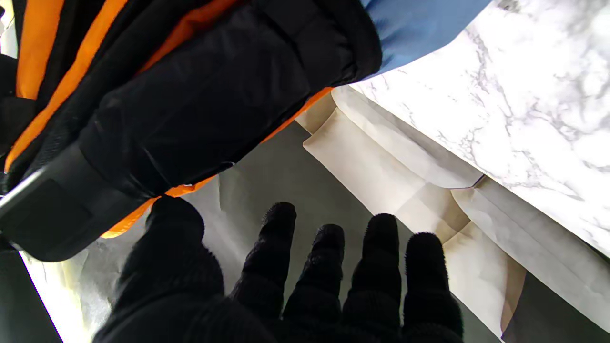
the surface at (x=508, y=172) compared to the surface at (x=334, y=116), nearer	surface at (x=508, y=172)
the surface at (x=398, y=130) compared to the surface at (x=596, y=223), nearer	surface at (x=596, y=223)
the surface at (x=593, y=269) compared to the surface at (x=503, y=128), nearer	surface at (x=503, y=128)
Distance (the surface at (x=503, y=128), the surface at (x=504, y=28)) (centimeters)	12.6
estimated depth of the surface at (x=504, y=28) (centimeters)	17.9
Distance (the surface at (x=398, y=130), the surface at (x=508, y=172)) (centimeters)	33.2
